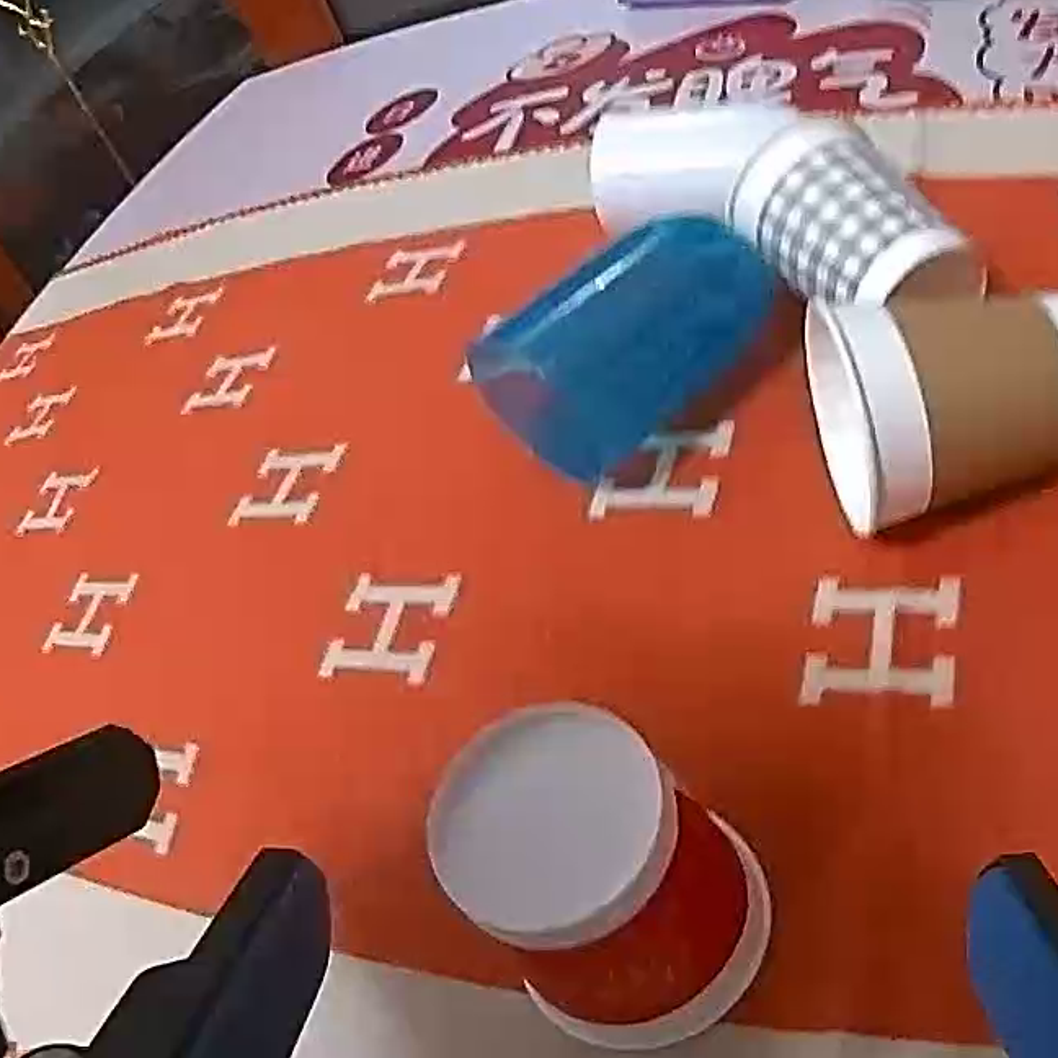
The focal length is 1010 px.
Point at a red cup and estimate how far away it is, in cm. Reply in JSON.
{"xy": [626, 897], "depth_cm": 21.1}
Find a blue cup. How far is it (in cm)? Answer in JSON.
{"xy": [608, 360], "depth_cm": 36.5}
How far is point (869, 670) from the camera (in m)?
0.320
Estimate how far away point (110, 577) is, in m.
0.464
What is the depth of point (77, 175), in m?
1.286
